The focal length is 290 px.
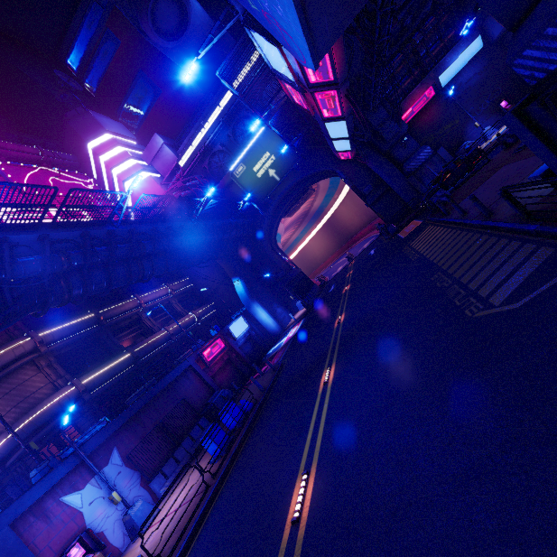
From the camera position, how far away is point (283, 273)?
3709cm

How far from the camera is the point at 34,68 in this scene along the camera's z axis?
4810cm

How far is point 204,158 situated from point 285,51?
31.7 metres

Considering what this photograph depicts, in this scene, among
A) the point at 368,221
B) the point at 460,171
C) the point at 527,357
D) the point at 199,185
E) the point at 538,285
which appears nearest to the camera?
the point at 527,357

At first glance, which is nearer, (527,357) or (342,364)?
(527,357)

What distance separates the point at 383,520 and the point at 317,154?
3371cm

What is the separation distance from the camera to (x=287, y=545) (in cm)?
558

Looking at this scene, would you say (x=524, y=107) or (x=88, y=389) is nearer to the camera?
(x=524, y=107)

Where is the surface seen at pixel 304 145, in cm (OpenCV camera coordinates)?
(270, -1369, 2976)

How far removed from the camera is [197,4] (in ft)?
119

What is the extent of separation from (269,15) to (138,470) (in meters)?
19.3

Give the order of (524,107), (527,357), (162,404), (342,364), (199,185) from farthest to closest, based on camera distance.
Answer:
(199,185), (162,404), (342,364), (524,107), (527,357)

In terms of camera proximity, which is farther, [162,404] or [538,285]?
[162,404]

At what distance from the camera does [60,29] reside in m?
54.5

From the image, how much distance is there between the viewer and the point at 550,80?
6325 mm

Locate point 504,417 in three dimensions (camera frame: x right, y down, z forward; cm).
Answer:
(334, 206, 428)

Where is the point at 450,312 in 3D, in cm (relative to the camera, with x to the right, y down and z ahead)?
(470, 94, 792)

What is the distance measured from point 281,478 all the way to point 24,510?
11001mm

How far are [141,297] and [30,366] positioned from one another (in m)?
11.4

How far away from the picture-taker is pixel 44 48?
5486cm

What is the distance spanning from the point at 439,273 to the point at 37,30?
78.4 m

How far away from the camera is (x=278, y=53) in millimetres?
10720

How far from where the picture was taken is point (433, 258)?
41.8ft
